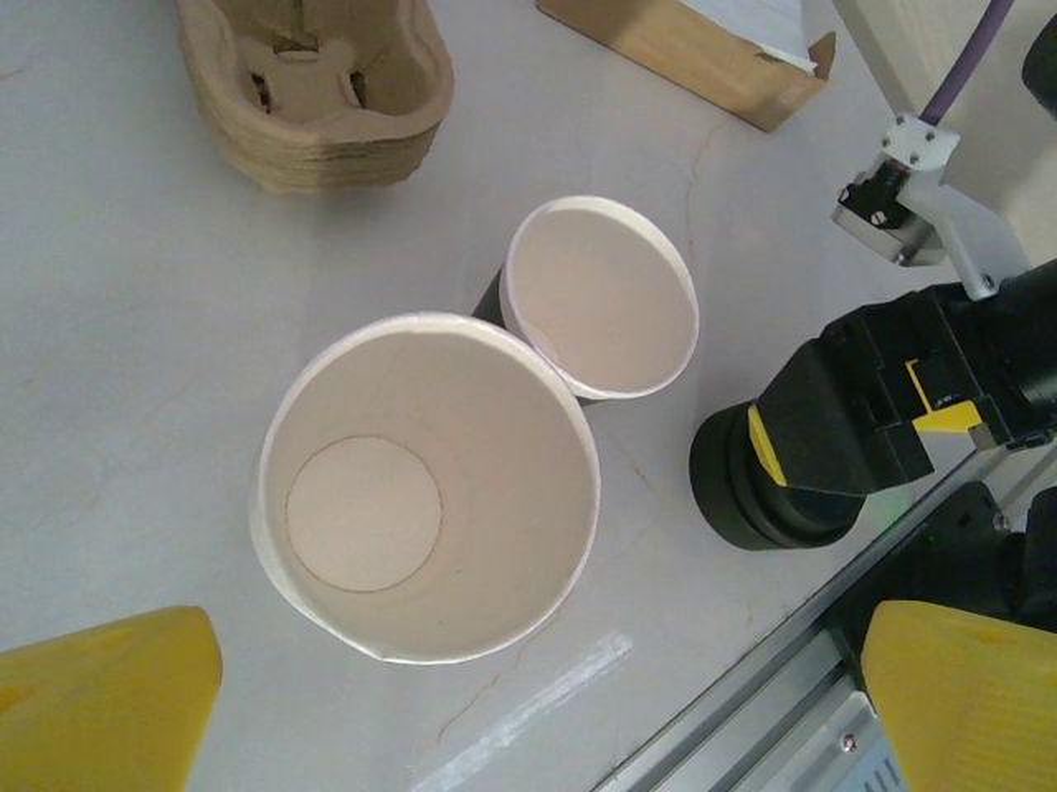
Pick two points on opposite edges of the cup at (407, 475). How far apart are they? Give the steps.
Actual span ≈ 8.6 cm
Edges: (282, 401), (577, 577)
Span in the image = √((577 - 282)² + (577 - 401)²) = 344 px
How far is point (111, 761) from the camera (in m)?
0.072
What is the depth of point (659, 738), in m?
0.336
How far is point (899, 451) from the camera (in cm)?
22.9
